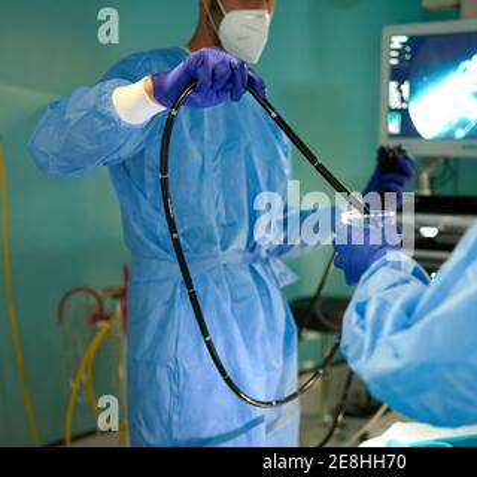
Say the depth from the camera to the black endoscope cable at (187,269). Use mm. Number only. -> 2167
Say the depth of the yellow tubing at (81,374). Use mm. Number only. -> 3161
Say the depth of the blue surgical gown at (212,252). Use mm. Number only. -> 2289
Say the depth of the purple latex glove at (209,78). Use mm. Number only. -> 1962
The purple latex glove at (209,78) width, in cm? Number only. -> 10.6
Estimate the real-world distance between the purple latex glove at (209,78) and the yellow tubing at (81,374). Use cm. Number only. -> 148.4
